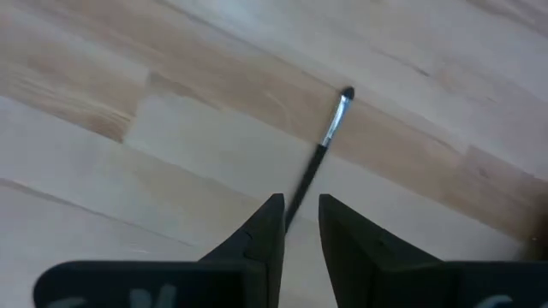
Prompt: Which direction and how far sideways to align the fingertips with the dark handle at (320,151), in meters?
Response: right 0.016

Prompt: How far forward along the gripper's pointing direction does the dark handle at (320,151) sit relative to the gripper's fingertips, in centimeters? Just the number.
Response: 6.0

